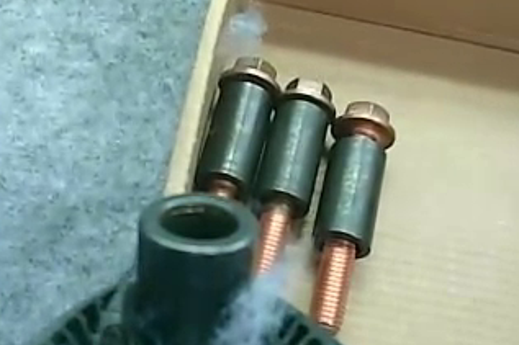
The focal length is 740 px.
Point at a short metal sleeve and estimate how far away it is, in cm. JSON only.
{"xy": [347, 211], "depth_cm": 21.8}
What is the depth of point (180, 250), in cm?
10.2
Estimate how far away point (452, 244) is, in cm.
23.5
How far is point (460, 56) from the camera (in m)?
0.273
